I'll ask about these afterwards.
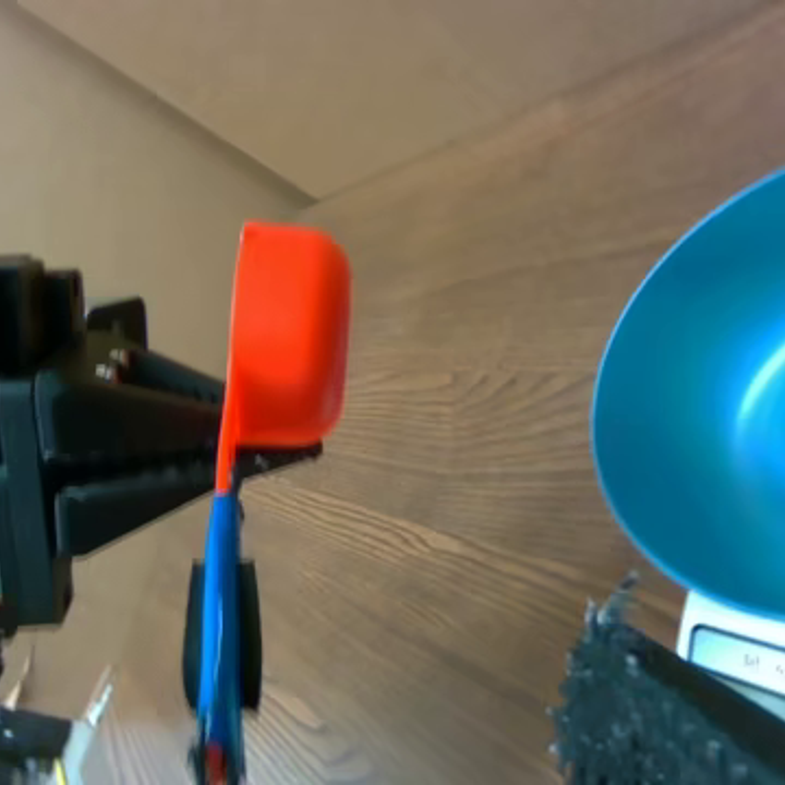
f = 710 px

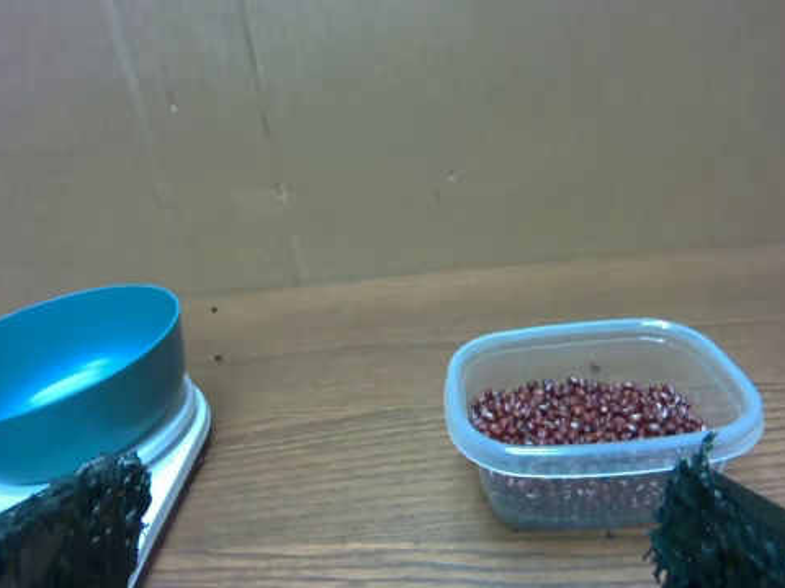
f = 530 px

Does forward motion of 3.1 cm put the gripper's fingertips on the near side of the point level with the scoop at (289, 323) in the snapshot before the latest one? yes
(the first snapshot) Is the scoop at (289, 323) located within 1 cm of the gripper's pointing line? no
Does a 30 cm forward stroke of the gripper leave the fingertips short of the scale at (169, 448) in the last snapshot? no
